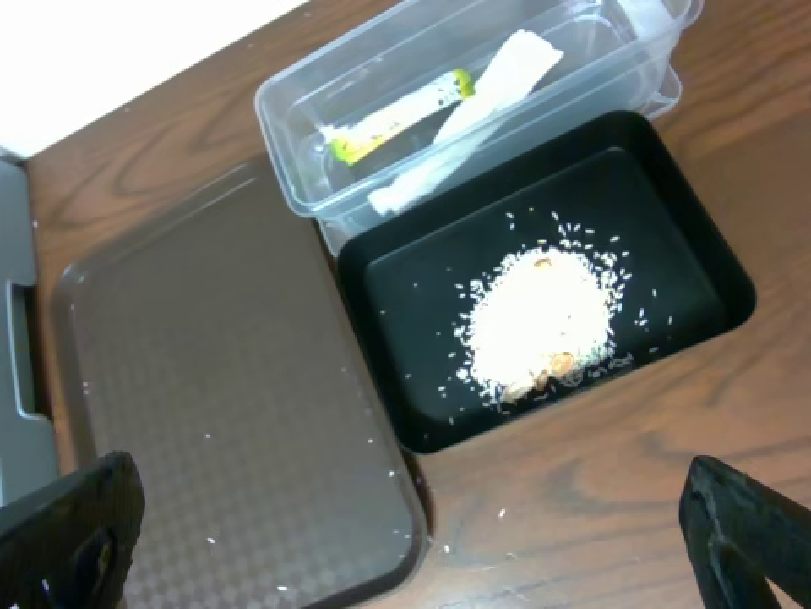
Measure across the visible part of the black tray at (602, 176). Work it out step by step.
Actual size ≈ 28.1 cm
Edges: (364, 350), (702, 208)
Size in the image = √((702 − 364)² + (350 − 208)²) = 367 px
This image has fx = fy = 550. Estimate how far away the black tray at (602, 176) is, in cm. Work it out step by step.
Distance from the camera = focal length × actual size / size in the image = 550 × 28.1 / 367 = 42.1 cm
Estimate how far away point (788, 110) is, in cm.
42.4
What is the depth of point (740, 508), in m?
0.078
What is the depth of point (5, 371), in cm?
52.4
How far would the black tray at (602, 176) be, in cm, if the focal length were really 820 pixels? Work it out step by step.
Distance from the camera = focal length × actual size / size in the image = 820 × 28.1 / 367 = 62.8 cm
